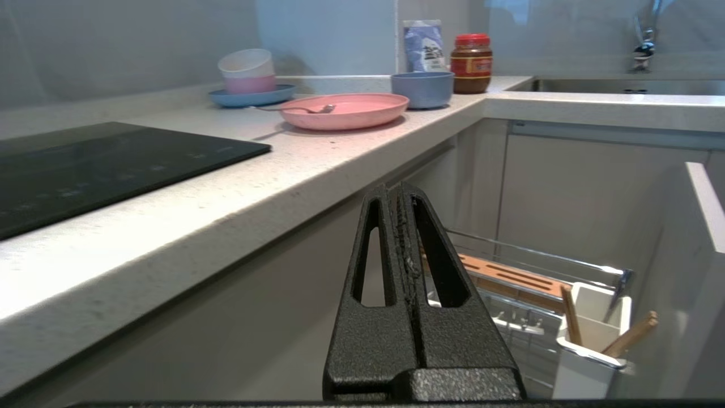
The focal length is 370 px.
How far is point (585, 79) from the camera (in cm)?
98.9
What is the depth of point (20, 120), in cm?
64.0
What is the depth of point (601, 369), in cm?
48.0
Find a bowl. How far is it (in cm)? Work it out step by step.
Location: (423, 86)
Opposite edges: (392, 90), (452, 90)
Size in pixels = 452 − 392 = 60 px
True size ≈ 10.8 cm
Depth = focal length × true size ÷ size in pixels = 370 × 10.8 ÷ 60 = 66.6 cm
